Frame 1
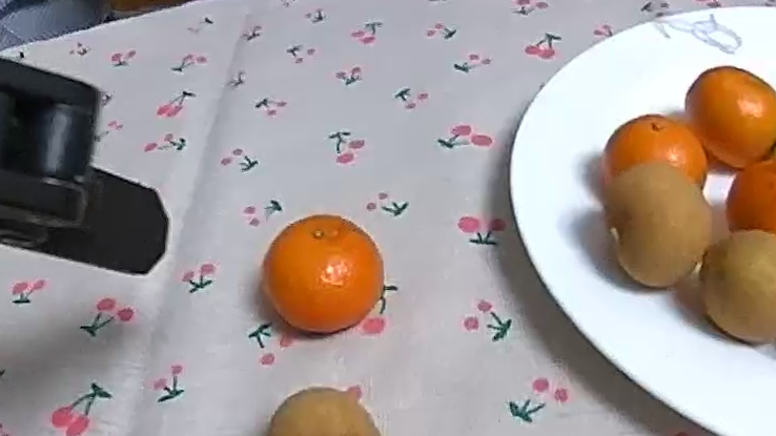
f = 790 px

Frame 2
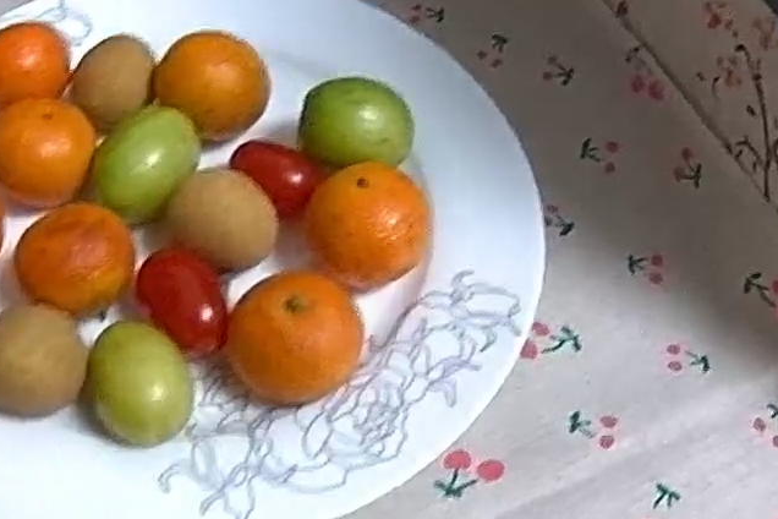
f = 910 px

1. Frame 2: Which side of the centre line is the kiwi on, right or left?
left
